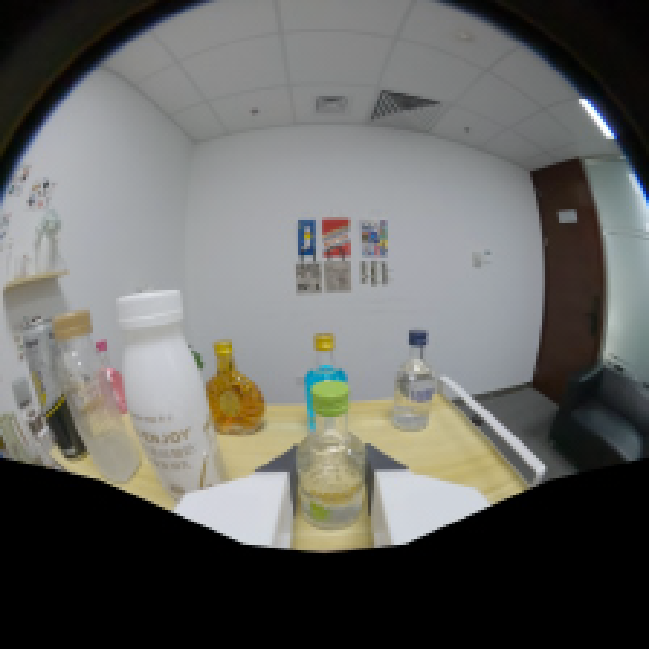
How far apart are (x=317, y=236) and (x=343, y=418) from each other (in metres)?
1.850

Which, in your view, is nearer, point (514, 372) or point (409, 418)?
point (409, 418)

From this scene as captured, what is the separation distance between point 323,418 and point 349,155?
2.140 metres

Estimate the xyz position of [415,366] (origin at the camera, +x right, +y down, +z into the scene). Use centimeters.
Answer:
(8.4, 3.7, 22.3)

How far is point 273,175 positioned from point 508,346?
268.1cm

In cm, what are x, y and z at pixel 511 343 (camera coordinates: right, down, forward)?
(190.4, 17.4, 206.2)

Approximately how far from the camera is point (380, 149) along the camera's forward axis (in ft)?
5.540

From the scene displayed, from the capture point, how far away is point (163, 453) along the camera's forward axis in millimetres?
104

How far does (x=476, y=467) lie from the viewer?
6.14 inches

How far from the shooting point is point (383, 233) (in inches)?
72.13

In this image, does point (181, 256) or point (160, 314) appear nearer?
point (160, 314)

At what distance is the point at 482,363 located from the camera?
6.837 ft

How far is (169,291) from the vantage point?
11.3cm

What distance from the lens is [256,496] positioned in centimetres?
7.2

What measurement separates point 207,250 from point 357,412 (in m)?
1.941

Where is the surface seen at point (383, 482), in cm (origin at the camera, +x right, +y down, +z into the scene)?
(2.3, 6.0, 8.2)

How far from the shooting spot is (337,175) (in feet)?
5.677

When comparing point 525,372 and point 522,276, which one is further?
point 525,372

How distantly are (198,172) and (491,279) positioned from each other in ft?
9.063

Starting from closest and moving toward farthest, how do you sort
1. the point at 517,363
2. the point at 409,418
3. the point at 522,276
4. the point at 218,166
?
the point at 409,418, the point at 218,166, the point at 522,276, the point at 517,363

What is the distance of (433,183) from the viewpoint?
1755 millimetres

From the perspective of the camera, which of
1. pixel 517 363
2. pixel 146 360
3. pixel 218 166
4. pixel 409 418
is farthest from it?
pixel 517 363

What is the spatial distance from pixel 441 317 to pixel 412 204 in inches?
38.17
